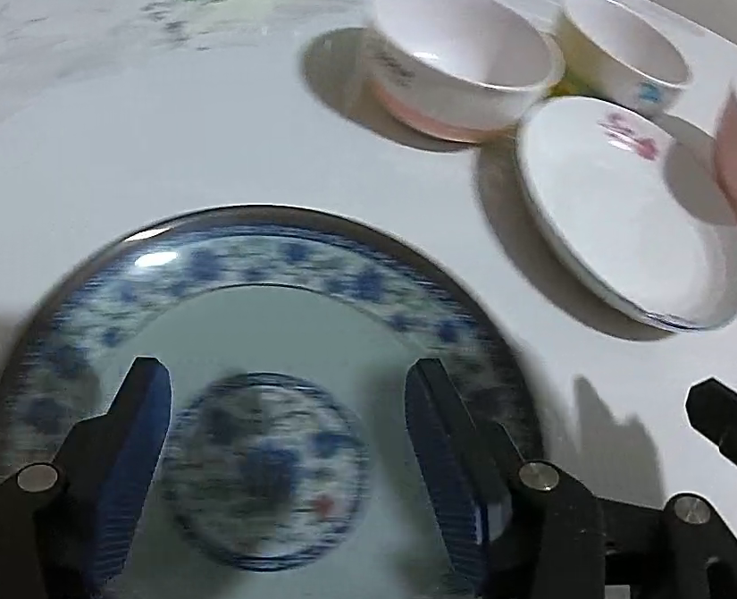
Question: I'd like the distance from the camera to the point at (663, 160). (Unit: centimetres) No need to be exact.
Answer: The point at (663, 160) sits about 33cm away.

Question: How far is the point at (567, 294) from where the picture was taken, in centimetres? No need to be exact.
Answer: Close to 27cm.

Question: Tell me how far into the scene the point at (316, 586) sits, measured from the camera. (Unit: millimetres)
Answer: Its depth is about 168mm.

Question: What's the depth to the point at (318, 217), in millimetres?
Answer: 224mm.

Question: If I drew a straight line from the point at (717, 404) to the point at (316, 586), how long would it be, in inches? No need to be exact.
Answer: Around 6in, point to point.

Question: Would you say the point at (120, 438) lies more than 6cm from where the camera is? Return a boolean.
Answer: true

